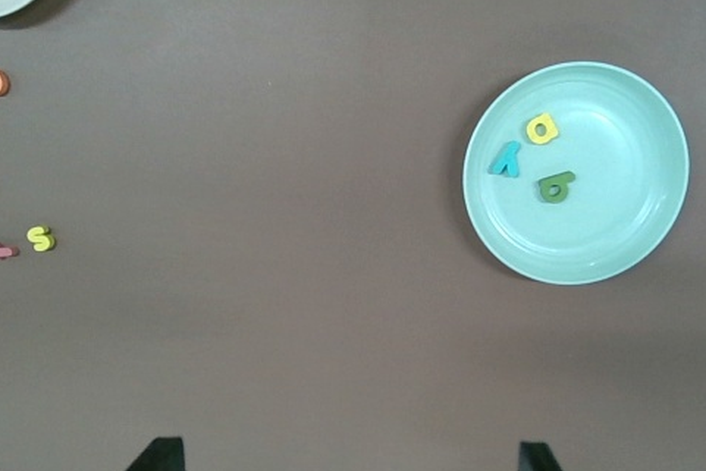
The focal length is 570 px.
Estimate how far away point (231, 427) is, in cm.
61.5
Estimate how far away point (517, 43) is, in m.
0.507
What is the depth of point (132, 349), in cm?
59.9
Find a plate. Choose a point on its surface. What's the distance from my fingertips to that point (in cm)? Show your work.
Where the fingertips would meet: pixel (356, 454), depth ≈ 16.4 cm
Plate: pixel (571, 207), depth ≈ 53.3 cm
Ahead = object depth - fingertip depth = 53.3 - 16.4 = 36.9 cm
Right of the fingertips ≈ 17.7 cm
Down from the fingertips ≈ -9.7 cm
Straight-line distance = √(ahead² + right² + down²) = √(36.9² + 17.7² + (-9.7)²) = 42.1 cm
